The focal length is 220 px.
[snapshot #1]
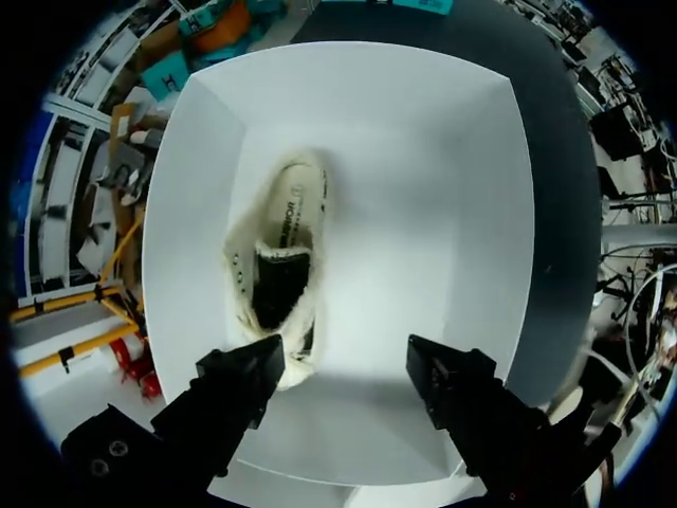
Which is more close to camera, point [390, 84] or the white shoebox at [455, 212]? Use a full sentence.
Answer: Of point [390, 84] and the white shoebox at [455, 212], the lower depth value goes to point [390, 84].
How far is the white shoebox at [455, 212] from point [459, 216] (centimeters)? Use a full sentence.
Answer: Measured in 3D, the distance from the white shoebox at [455, 212] to point [459, 216] is 0.9 centimetres.
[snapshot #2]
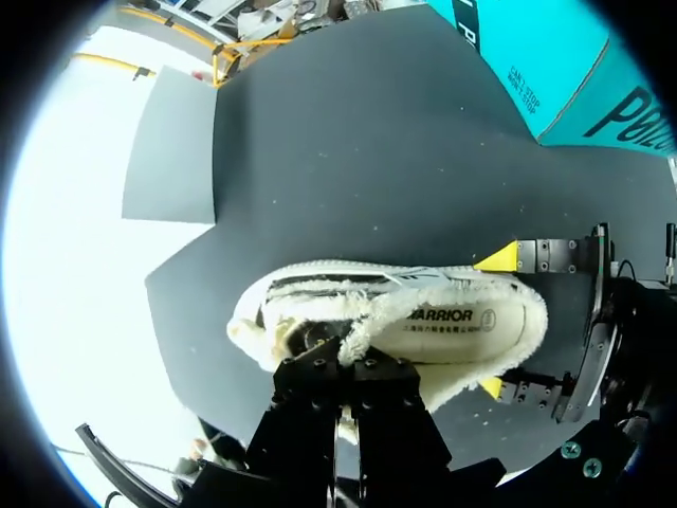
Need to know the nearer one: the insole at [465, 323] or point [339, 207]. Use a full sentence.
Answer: Of the insole at [465, 323] and point [339, 207], the one in front from the camera's view is the insole at [465, 323].
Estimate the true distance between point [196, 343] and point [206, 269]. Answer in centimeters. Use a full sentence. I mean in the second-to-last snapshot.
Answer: Going straight from point [196, 343] to point [206, 269] covers 8.8 centimetres.
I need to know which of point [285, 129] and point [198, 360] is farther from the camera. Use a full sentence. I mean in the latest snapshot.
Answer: When point [285, 129] and point [198, 360] are compared by camera distance, the farther is point [198, 360].
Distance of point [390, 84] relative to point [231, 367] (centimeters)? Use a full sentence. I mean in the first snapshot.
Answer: From point [231, 367] to point [390, 84] it is 23.6 centimetres.
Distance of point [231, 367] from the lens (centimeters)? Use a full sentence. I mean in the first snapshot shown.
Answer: From where the picture was taken, point [231, 367] is about 6.2 centimetres away.
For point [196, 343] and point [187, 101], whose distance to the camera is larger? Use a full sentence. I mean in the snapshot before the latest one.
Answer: As for point [196, 343] and point [187, 101], the farther away is point [196, 343].
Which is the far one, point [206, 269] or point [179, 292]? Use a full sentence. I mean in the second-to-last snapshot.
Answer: From the camera's viewpoint, the farther of point [206, 269] and point [179, 292] is point [206, 269].
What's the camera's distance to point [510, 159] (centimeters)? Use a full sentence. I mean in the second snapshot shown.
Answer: Point [510, 159] is at a depth of 14.3 centimetres.
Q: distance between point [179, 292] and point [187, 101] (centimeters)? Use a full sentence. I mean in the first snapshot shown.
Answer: A straight line from point [179, 292] to point [187, 101] would be 19.4 centimetres long.
